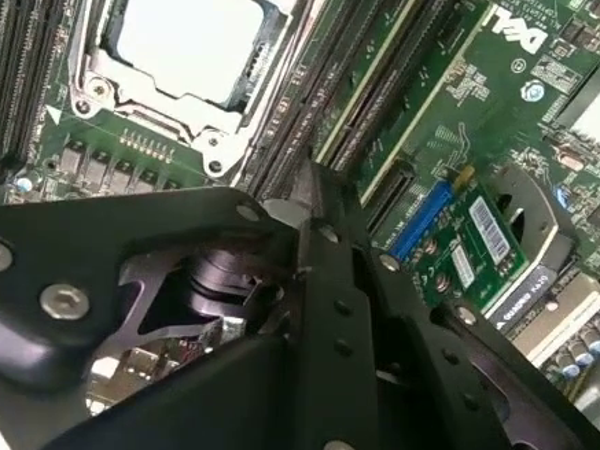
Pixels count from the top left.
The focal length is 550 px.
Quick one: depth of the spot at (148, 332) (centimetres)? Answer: Roughly 9.8 cm.
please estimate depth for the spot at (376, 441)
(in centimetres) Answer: The camera is 7.0 cm from the spot at (376, 441).
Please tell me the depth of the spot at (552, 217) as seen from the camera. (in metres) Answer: It's roughly 0.159 m from the lens.
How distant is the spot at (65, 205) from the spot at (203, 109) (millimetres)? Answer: Somewhere around 120 mm.
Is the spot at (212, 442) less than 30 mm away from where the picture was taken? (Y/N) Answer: N
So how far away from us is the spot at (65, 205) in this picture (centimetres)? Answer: The spot at (65, 205) sits about 9.0 cm away.
